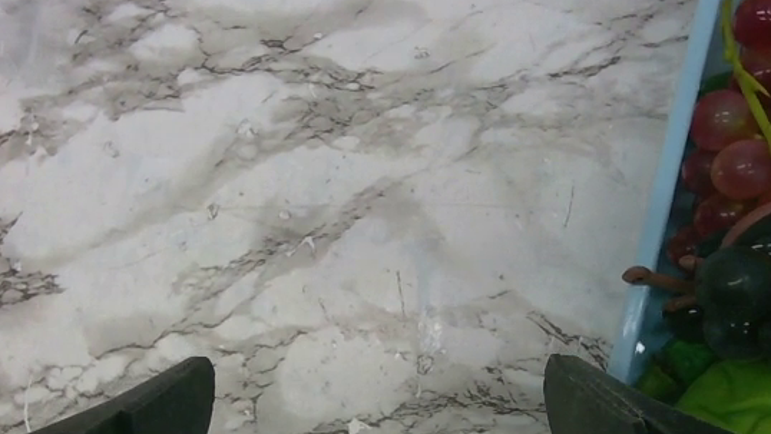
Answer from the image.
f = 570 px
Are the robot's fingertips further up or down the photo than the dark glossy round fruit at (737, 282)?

down

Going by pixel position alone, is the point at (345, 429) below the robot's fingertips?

yes

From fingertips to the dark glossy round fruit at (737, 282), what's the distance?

9 cm

